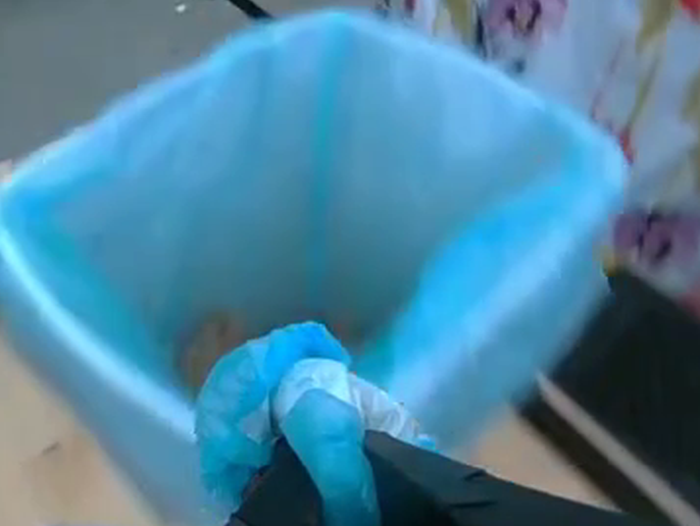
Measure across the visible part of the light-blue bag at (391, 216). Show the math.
Actual span ≈ 25.2 cm
Edge pixels: (65, 396), (579, 114)
Apparent span = √((579 − 65)² + (396 − 114)²) = 586 px
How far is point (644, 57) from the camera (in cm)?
106.0
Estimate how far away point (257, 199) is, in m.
0.357
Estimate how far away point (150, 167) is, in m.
0.296
